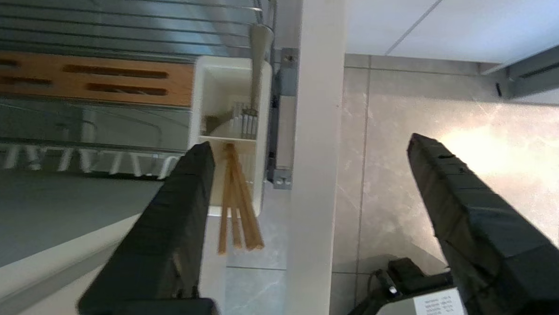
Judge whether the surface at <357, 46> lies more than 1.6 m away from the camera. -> no
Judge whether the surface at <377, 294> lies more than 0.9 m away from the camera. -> no
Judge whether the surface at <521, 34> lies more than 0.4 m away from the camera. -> yes
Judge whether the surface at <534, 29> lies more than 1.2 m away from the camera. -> no
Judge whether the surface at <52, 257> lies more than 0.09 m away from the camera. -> yes
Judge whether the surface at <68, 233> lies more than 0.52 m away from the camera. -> no
